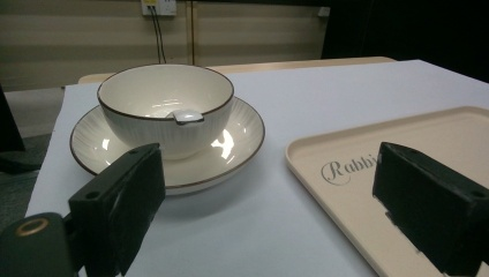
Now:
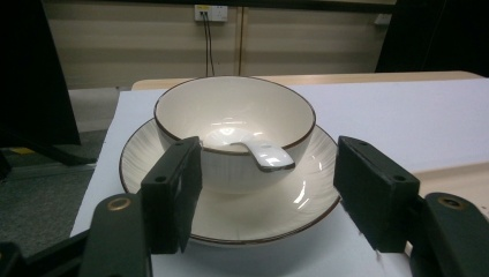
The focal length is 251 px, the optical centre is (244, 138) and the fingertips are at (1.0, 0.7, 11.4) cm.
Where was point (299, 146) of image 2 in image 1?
[217, 112]
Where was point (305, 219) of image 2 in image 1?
[230, 167]
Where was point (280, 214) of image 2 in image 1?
[213, 169]
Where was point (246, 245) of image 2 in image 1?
[179, 186]
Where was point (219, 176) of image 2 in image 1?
[155, 139]
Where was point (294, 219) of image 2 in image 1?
[222, 170]
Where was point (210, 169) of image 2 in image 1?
[147, 134]
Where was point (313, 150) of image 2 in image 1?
[236, 118]
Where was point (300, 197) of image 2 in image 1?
[228, 155]
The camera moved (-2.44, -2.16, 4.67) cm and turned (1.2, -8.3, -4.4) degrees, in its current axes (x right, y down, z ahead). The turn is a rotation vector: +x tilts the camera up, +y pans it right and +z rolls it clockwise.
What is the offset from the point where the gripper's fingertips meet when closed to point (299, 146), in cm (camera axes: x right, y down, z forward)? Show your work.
Match in image 1: (217, 112)
Lens distortion: small
Without the rotation = (217, 112) rotated by (-1.2, 8.3, 4.4) degrees = (255, 117)
Parallax in x = 255 - 299 = -44 px
Pixels from centre = 255 - 244 = 11 px
Depth = (focal length · move right - pixels from centre · move ahead) / parallax = (251 · (-2.44) - 11 · 4.67) / (-44) = (-612.44 - 51.37) / (-44) = -663.81 / (-44) = 15.1 cm
Right of the camera = (x - centre x) · depth / focal length = (299 - 244) · 15.1 / 251 = 3.3 cm
Down from the camera = (y - centre y) · depth / focal length = (146 - 138) · 15.1 / 251 = 0.5 cm
Offset = (right, down, depth) - fingertips = (3.3, 0.5, 15.1) - (1.0, 0.7, 11.4) = (2.3, -0.2, 3.7) cm
Would closing now pinch that exact spot? no
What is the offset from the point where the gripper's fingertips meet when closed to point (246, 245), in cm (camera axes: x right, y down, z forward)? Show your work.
Match in image 1: (179, 186)
Lens distortion: small
Without the rotation = (179, 186) rotated by (-1.2, 8.3, 4.4) degrees = (213, 186)
Parallax in y = 186 - 245 = -59 px
Pixels from centre = 186 - 138 = 48 px
Depth = (focal length · move down - pixels from centre · move ahead) / parallax = (251 · (-2.16) - 48 · 4.67) / (-59) = (-542.16 - 224.16) / (-59) = -766.32 / (-59) = 13.0 cm
Right of the camera = (x - centre x) · depth / focal length = (246 - 244) · 13.0 / 251 = 0.1 cm
Down from the camera = (y - centre y) · depth / focal length = (245 - 138) · 13.0 / 251 = 5.5 cm
Offset = (right, down, depth) - fingertips = (0.1, 5.5, 13.0) - (1.0, 0.7, 11.4) = (-0.9, 4.8, 1.6) cm
Would closing now pinch that exact spot? no
